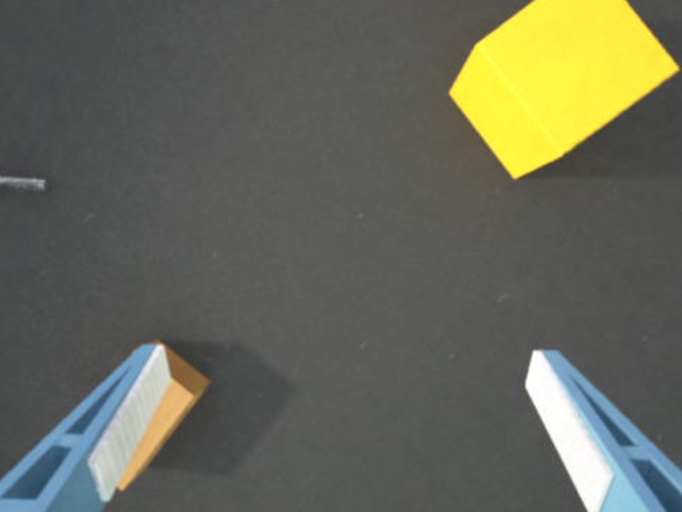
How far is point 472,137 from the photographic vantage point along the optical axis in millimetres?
205

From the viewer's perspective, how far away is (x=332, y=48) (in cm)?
20.7

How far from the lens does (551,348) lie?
20.4 centimetres

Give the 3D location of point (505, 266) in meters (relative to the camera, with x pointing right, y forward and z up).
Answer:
(0.075, 0.204, -0.005)

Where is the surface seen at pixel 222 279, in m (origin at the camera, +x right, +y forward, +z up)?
(-0.056, 0.210, -0.011)

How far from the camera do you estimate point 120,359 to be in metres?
0.212

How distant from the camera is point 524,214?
0.669 feet

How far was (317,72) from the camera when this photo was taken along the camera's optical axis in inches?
8.17

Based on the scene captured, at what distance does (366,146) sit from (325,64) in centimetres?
4.3

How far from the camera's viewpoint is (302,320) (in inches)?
8.21

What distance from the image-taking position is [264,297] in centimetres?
20.9

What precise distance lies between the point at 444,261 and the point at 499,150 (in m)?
0.054

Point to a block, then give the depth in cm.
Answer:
(558, 72), 15.5 cm

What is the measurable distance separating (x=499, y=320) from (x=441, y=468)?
0.236ft

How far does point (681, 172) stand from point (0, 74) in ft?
1.057
